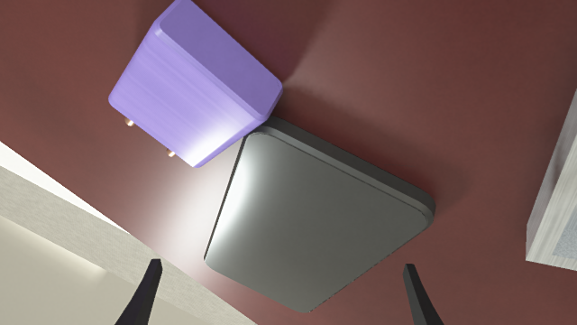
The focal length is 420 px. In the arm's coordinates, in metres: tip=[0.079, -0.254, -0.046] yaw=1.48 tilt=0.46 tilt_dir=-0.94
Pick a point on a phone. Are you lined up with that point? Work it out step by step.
Phone: at (308, 217)
Spot straight below the gripper: (313, 193)
Gap right in the image: about 0.000 m
Gap up in the image: about -0.017 m
Image right, in the arm's axes = (cos(yaw), sin(yaw)) = (cos(1.48), sin(1.48)) = (0.091, 0.996)
Image up, in the arm's axes = (-sin(yaw), cos(yaw)) = (-0.996, 0.091)
Move = gap right * image right + gap up * image up = 0.000 * (0.091, 0.996) + (-0.017) * (-0.996, 0.091) = (0.017, -0.002) m
Goal = tip + move = (0.079, -0.254) + (0.017, -0.002) = (0.096, -0.256) m
Length of the move = sqrt(0.017^2 + (-0.002)^2) = 0.017 m
Lined up (within 0.02 m)? 0.017 < 0.02, so yes
